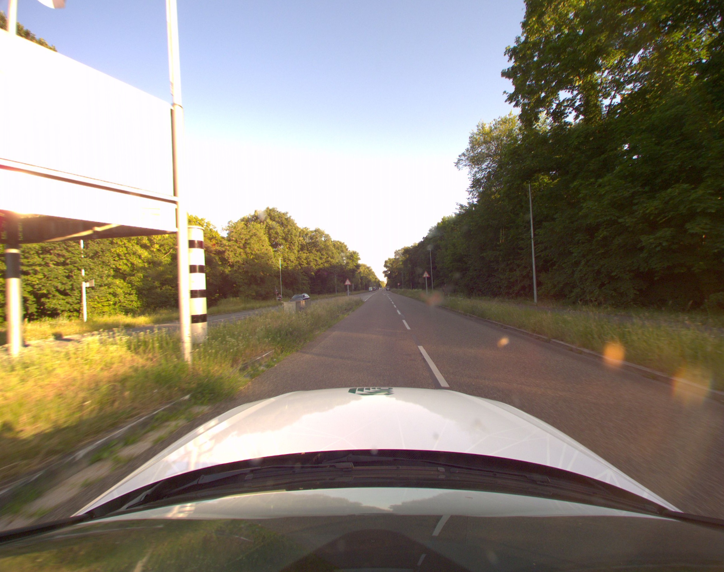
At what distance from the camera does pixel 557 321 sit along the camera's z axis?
759 cm

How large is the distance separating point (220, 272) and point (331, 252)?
3291 cm

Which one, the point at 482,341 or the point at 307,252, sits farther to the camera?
the point at 307,252

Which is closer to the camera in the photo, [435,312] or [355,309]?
[435,312]

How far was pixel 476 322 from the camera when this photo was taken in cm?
1170

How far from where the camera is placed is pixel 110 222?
3.85 m

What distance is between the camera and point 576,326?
6.72 m

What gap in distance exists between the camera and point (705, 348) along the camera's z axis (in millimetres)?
4272

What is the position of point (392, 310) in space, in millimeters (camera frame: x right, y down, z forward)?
(1831, 1805, 19306)

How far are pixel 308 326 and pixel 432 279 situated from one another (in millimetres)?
49607

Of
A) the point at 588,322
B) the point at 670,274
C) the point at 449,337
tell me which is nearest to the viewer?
the point at 588,322

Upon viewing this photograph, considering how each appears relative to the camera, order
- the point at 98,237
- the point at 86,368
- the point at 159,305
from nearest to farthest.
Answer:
the point at 86,368, the point at 98,237, the point at 159,305

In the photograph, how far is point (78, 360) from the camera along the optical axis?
480 cm

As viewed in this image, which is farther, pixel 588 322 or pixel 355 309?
pixel 355 309

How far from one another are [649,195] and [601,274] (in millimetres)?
3633

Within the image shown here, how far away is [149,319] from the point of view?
20.2 m

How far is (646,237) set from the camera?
31.9 ft

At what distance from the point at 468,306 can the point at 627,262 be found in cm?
675

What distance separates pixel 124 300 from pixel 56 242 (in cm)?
2447

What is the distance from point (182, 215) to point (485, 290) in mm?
26209

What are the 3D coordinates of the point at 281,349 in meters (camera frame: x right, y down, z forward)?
(-2.02, 1.52, 6.43)

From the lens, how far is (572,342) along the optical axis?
6.59 m

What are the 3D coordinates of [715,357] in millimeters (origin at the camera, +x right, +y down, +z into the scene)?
(5180, 1079, 4023)
